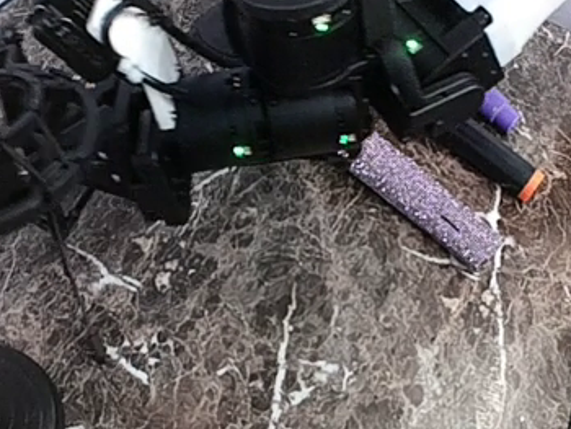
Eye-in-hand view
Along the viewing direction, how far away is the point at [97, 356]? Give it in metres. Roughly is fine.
0.37 metres or so.

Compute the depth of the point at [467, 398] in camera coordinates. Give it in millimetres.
Maybe 379 millimetres.

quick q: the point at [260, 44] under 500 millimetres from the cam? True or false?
true

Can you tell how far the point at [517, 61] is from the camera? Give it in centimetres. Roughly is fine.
It's roughly 64 centimetres from the lens.

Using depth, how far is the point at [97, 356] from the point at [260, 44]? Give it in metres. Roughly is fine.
About 0.24 metres.

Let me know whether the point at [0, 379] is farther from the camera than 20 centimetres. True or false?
true

